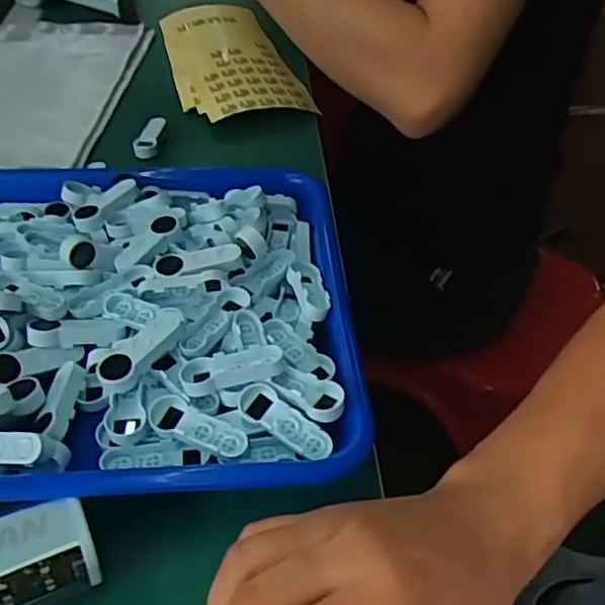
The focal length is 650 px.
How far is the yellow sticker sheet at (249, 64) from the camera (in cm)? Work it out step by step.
Endpoints: (160, 20), (320, 114)
Physical span ~ 17.4 cm
Apparent span = sqrt((320 - 160)**2 + (114 - 20)**2) = 186 px
Distance from the camera = focal length * physical span / apparent span = 650 * 17.4 / 186 = 60.8 cm
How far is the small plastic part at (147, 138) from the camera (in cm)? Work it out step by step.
Endpoints: (155, 117), (142, 160)
Physical span ~ 3.6 cm
Apparent span = sqrt((155 - 142)**2 + (160 - 117)**2) = 45 px
Distance from the camera = focal length * physical span / apparent span = 650 * 3.6 / 45 = 52.0 cm
